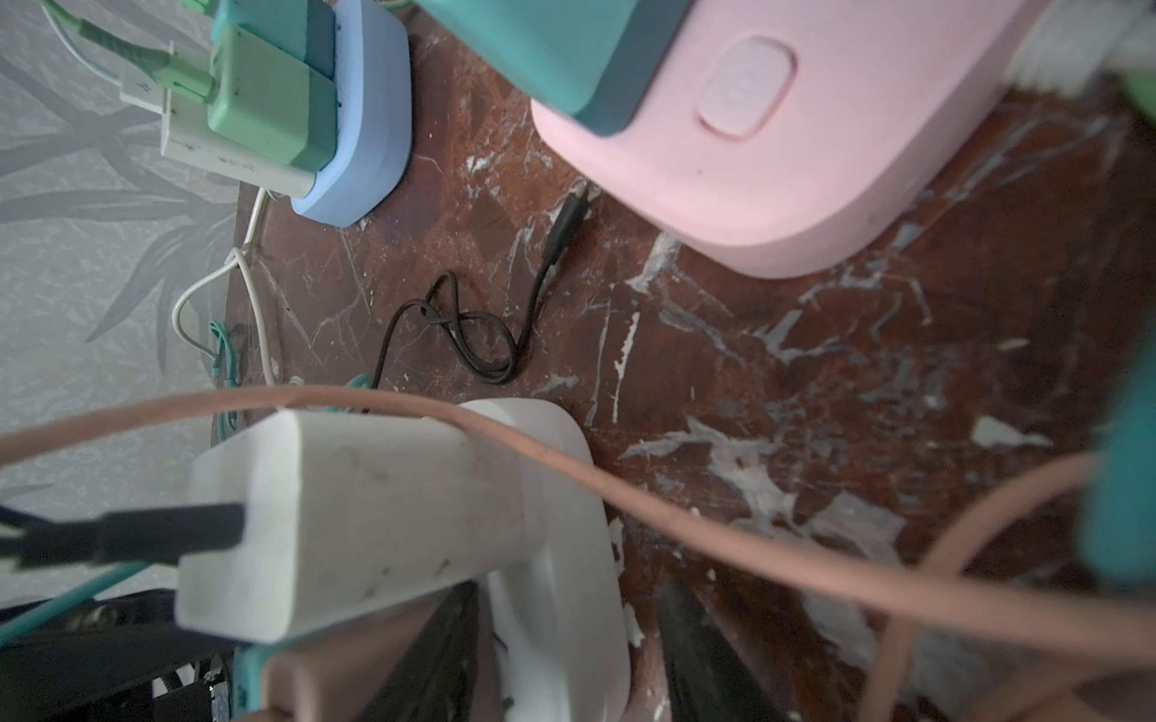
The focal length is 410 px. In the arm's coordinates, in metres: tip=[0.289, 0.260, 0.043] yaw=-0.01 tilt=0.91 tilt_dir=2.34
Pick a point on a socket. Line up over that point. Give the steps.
Socket: pixel (550, 500)
Spot straight below the gripper: (634, 560)
Gap right in the image ≈ -0.010 m
Gap up in the image ≈ 0.018 m
Image right, in the arm's axes = (cos(yaw), sin(yaw)) = (cos(-0.01), sin(-0.01)) = (1.000, -0.010)
Image up, in the arm's axes = (-sin(yaw), cos(yaw)) = (0.010, 1.000)
Move = gap right × image right + gap up × image up = -0.010 × (1.000, -0.010) + 0.018 × (0.010, 1.000) = (-0.010, 0.018) m
Goal = tip + move = (0.289, 0.260) + (-0.010, 0.018) = (0.279, 0.278) m
Distance to move = √((-0.010)² + 0.018²) = 0.021 m
Lined up before moving (within 0.02 m)? 0.021 ≥ 0.02, so no
